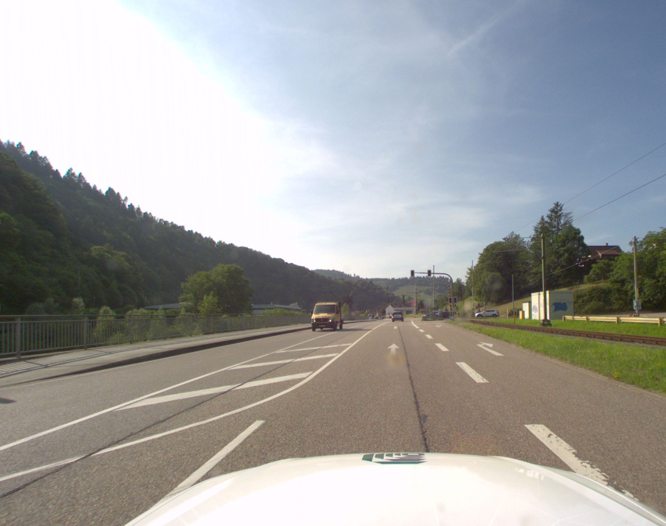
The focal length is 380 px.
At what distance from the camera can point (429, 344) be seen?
15.1 meters

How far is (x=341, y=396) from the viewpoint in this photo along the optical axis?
21.3 feet

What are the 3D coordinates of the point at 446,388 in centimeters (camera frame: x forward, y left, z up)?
(666, -213, -229)

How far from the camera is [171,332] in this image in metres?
19.9

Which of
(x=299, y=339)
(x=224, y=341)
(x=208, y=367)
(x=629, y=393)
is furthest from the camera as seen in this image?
(x=299, y=339)

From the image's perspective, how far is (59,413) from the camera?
20.4 feet

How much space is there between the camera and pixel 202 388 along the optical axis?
7.65m

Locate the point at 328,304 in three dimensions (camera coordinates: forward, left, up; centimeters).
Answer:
(3223, 18, -350)

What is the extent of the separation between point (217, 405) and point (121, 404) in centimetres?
158

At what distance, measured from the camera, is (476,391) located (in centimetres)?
631

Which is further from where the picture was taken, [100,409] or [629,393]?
[100,409]

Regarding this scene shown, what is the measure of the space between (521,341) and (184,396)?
36.0 feet

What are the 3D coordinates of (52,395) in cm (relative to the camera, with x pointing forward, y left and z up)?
(757, 502, -243)

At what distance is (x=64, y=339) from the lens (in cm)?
1378

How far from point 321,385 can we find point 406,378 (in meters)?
1.88

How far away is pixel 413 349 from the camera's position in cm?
1362

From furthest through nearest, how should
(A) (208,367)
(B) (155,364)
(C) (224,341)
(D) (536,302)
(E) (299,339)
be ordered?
(D) (536,302), (E) (299,339), (C) (224,341), (B) (155,364), (A) (208,367)

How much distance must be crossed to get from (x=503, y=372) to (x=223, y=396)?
581 cm

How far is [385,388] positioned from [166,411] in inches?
143

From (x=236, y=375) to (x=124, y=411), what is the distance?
3.13 m

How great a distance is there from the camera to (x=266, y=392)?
7.02m

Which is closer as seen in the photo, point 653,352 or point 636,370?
point 636,370

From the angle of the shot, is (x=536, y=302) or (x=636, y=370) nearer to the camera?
(x=636, y=370)
